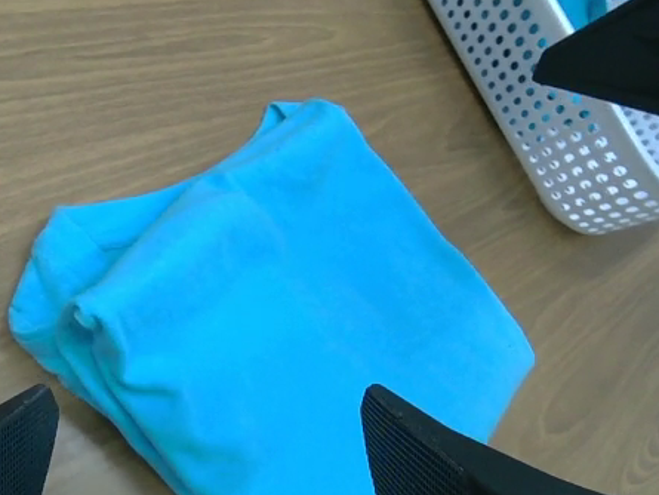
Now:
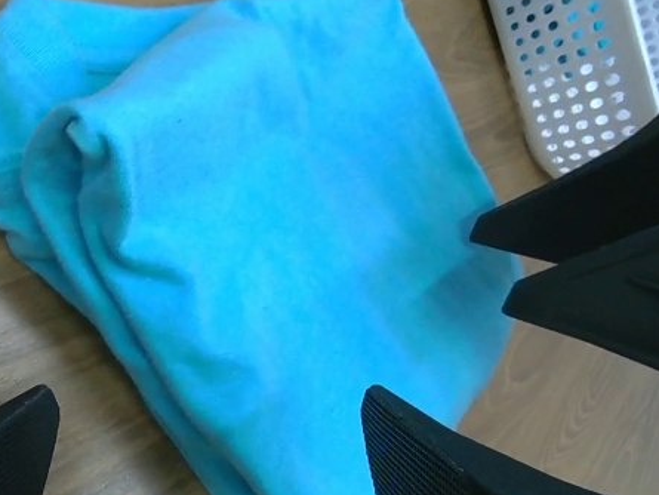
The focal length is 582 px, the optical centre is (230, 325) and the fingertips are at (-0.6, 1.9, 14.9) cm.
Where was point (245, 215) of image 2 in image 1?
[226, 336]
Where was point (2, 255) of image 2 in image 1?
[58, 388]
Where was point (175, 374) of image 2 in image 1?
[176, 460]
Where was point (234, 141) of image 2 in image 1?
[211, 284]
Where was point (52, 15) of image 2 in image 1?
[78, 224]
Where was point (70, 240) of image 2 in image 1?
[93, 376]
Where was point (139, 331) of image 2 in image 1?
[146, 432]
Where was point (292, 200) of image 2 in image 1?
[267, 315]
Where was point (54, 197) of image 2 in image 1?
[78, 350]
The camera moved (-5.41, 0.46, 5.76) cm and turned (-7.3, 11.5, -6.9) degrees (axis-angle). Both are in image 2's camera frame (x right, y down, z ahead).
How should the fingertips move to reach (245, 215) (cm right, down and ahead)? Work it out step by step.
Same point in image 1: (226, 336)
Lens distortion: small
With the camera's turn undone = (226, 336) rotated by (7.3, -11.5, 6.9) degrees = (110, 253)
Disparity in x = 110 - 245 = -135 px
Pixels from centre = 110 - 230 = -120 px
Depth = (focal length * move right - pixels from centre * move ahead) / disparity = (582 * (-5.41) - (-120) * 5.76) / (-135) = (-3148.62 - (-691.2)) / (-135) = -2457.42 / (-135) = 18.2 cm
Right of the camera = (x - centre x) * depth / focal length = (245 - 230) * 18.2 / 582 = 0.5 cm
Down from the camera = (y - centre y) * depth / focal length = (215 - 325) * 18.2 / 582 = -3.4 cm
Offset = (right, down, depth) - fingertips = (0.5, -3.4, 18.2) - (-0.6, 1.9, 14.9) = (1.1, -5.3, 3.3) cm
Between the fingers? no
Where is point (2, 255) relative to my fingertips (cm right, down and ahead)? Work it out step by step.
Same point in image 1: (58, 388)
Lens distortion: small
With the camera's turn undone = (58, 388) rotated by (7.3, -11.5, 6.9) degrees = (-80, 285)
Disparity in x = -80 - 2 = -82 px
Pixels from centre = -80 - 230 = -310 px
Depth = (focal length * move right - pixels from centre * move ahead) / disparity = (582 * (-5.41) - (-310) * 5.76) / (-82) = (-3148.62 - (-1785.6)) / (-82) = -1363.02 / (-82) = 16.6 cm
Right of the camera = (x - centre x) * depth / focal length = (2 - 230) * 16.6 / 582 = -6.5 cm
Down from the camera = (y - centre y) * depth / focal length = (255 - 325) * 16.6 / 582 = -2.0 cm
Offset = (right, down, depth) - fingertips = (-6.5, -2.0, 16.6) - (-0.6, 1.9, 14.9) = (-5.9, -3.9, 1.7) cm
Between the fingers? no
